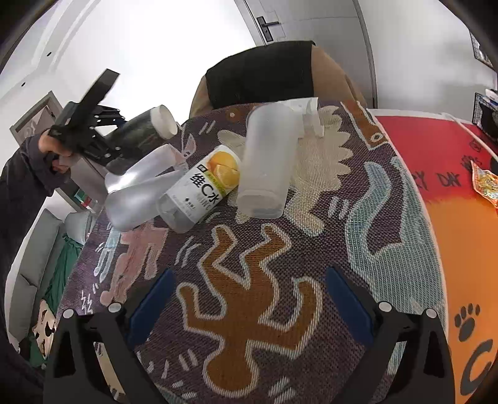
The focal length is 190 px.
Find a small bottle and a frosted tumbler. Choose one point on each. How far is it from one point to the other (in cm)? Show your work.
Small bottle: pixel (215, 176), depth: about 23.9 cm
Frosted tumbler: pixel (274, 126), depth: about 23.7 cm
Difference in the image plane: about 10.3 cm
Depth difference = 23.9 - 23.7 = 0.2 cm
Total distance = sqrt(difference in the image plane^2 + depth difference^2) = sqrt(10.3^2 + 0.2^2) = 10.3 cm
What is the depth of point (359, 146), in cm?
24.5
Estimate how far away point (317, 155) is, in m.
0.261
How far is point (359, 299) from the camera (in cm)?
7.2
